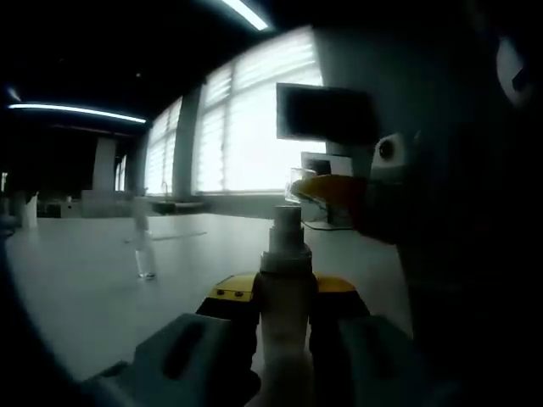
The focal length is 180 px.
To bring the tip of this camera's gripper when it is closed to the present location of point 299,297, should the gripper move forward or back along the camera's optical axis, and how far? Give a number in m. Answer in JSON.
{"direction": "back", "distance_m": 0.034}

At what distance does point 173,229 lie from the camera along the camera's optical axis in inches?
23.69

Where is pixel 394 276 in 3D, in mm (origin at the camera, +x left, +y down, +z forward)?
(-178, 122, 211)

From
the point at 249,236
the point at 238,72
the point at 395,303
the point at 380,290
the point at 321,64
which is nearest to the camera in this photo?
the point at 395,303

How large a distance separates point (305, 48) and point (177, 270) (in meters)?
2.03

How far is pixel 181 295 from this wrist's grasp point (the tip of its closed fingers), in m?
0.15

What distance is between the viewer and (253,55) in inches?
68.81

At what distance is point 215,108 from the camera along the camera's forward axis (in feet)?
6.75

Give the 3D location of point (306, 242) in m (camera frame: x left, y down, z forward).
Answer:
(-0.081, 0.125, 0.469)

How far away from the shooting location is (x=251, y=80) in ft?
5.68

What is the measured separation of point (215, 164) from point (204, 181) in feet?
0.89

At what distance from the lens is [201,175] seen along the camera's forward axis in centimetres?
211.9

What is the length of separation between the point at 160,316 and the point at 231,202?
1.68 metres

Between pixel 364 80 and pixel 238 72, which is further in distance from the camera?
pixel 238 72

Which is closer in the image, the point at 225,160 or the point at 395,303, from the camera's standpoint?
the point at 395,303

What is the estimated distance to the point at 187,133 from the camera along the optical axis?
2362 millimetres

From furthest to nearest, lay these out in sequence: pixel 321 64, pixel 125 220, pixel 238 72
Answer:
1. pixel 238 72
2. pixel 321 64
3. pixel 125 220

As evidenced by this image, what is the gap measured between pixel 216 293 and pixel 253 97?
6.460ft

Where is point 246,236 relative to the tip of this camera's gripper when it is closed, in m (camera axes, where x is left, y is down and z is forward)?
(0.090, 0.075, 0.419)

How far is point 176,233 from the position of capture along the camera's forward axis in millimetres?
534

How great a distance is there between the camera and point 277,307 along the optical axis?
0.298 feet

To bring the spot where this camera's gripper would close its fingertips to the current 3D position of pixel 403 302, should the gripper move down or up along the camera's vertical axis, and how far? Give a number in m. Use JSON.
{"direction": "down", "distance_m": 0.071}

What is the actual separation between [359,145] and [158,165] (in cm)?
347.6

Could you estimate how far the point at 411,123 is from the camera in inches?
33.06

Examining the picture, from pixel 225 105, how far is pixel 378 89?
1.71 meters

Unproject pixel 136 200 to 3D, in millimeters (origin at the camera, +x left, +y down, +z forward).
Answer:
(206, 6, 206)
